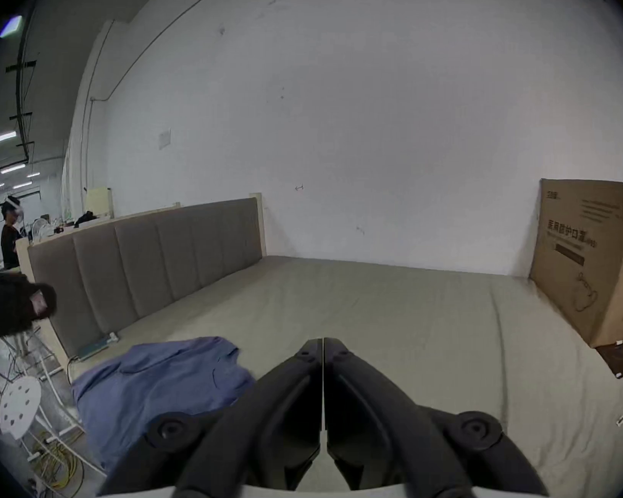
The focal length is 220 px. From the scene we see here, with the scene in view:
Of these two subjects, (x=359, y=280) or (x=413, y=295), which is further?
(x=359, y=280)

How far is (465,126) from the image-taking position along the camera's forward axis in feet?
2.33

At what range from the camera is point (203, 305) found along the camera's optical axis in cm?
71.5

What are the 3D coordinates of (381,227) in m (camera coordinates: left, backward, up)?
(-0.340, -1.017, 0.105)

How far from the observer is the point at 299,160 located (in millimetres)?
1100

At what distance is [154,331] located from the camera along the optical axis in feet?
1.78

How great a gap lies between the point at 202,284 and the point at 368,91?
3.892 feet

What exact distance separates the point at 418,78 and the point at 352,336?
3.681 feet

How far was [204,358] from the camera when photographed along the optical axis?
17.69 inches

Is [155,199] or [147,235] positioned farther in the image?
[155,199]

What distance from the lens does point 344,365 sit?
8.1 centimetres

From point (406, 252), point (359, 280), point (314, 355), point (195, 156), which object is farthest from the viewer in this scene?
point (195, 156)

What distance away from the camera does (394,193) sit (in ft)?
3.11

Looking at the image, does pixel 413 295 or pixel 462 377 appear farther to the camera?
pixel 413 295

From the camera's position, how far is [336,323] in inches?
23.29

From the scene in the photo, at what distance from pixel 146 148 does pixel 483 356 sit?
287.1cm

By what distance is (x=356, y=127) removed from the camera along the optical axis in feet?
3.06

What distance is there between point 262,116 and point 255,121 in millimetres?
51

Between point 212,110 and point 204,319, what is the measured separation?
4.636 ft

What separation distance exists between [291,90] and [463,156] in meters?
0.95

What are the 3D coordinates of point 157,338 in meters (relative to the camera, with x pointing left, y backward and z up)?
(0.462, -0.508, -0.262)

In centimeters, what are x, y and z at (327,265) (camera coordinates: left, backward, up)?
(-7.9, -108.3, -8.2)

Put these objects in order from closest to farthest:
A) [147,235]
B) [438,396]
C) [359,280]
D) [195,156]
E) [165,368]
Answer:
[438,396], [165,368], [147,235], [359,280], [195,156]
